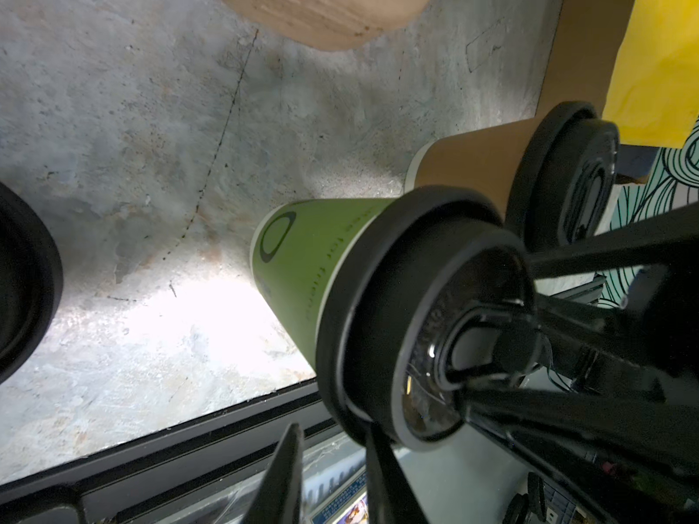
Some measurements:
<question>How much larger is the depth of the tabletop at (119, 181) than that of the point at (339, 291)? Answer in millimeters.</question>
<answer>44</answer>
<question>How much larger is the depth of the brown cup at (468, 167) than that of the green paper cup at (304, 259)? Answer in millimeters.</question>
<answer>79</answer>
<question>How much larger is the depth of the point at (213, 362) than that of the point at (108, 355)? Answer in millimeters.</question>
<answer>34</answer>
<question>How much larger is the depth of the point at (332, 106) than that of the point at (499, 428)? Answer in millimeters.</question>
<answer>82</answer>
<question>The point at (440, 66) or the point at (55, 202): which one is nearer the camera?</question>
<answer>point at (55, 202)</answer>
